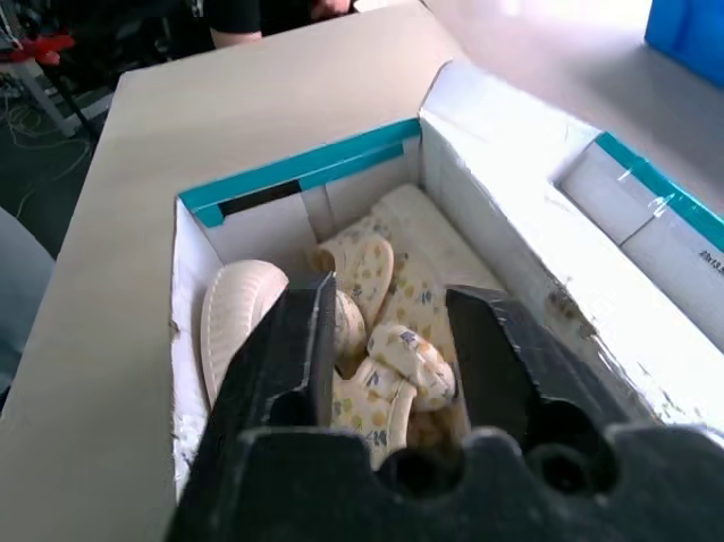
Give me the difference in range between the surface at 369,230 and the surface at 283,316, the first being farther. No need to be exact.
15 cm.
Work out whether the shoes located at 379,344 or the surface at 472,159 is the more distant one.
The surface at 472,159.
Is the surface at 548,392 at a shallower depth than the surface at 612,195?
Yep.
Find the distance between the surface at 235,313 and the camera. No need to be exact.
18 cm.
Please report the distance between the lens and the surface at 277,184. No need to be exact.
22 cm.
